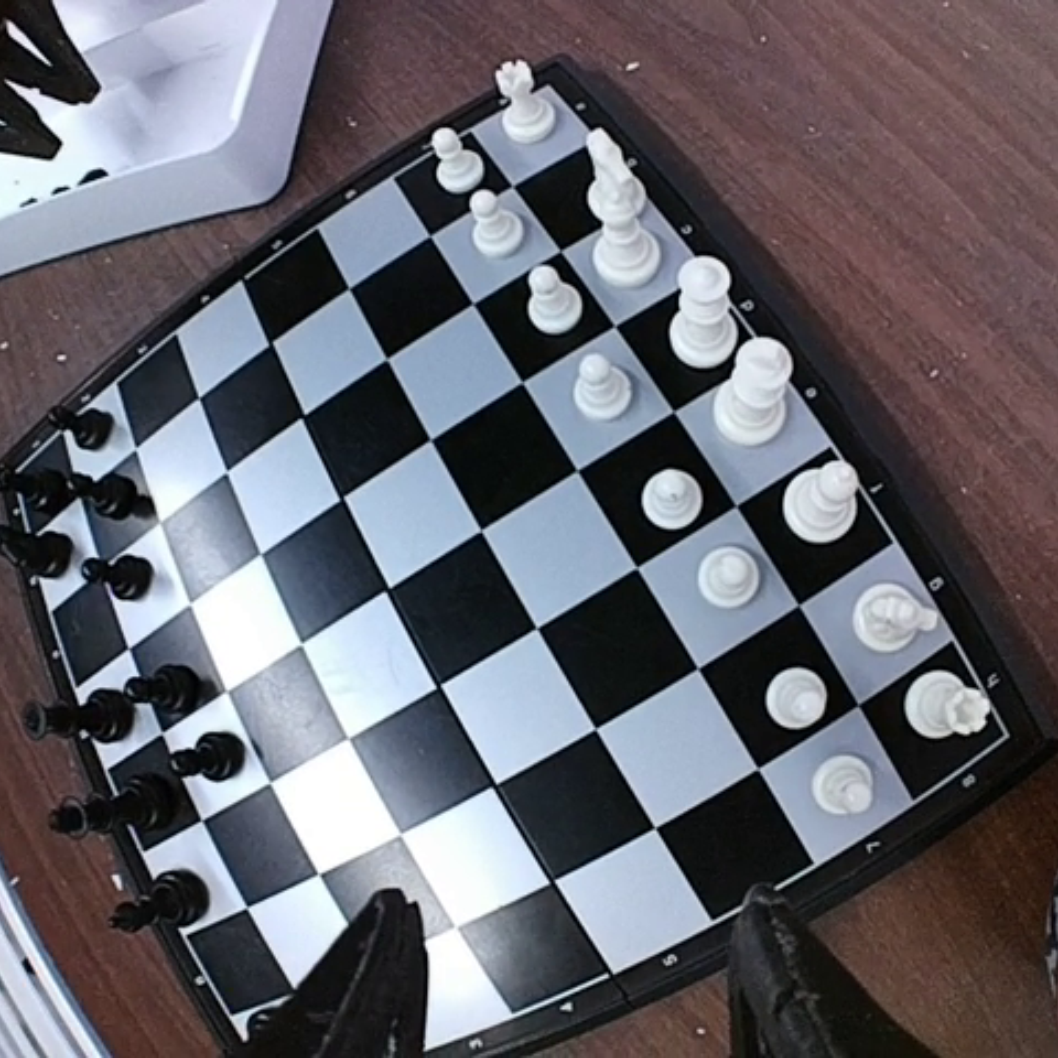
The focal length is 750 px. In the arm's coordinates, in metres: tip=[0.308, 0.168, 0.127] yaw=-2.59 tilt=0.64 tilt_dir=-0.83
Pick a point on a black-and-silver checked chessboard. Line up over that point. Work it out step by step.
Black-and-silver checked chessboard: at (490, 695)
Spot straight below the gripper: (628, 808)
Error right in the image ≈ -0.037 m
Error up in the image ≈ 0.031 m
Image right, in the arm's axes = (cos(yaw), sin(yaw)) = (cos(-2.59), sin(-2.59)) = (-0.852, -0.524)
Image up, in the arm's axes = (-sin(yaw), cos(yaw)) = (0.524, -0.852)
Move = error right × image right + error up × image up = -0.037 × (-0.852, -0.524) + 0.031 × (0.524, -0.852) = (0.048, -0.007) m
Goal = tip + move = (0.308, 0.168) + (0.048, -0.007) = (0.356, 0.161) m
Distance to move = √(0.048² + (-0.007)²) = 0.049 m
Lined up already (within 0.02 m)? 0.049 ≥ 0.02, so no
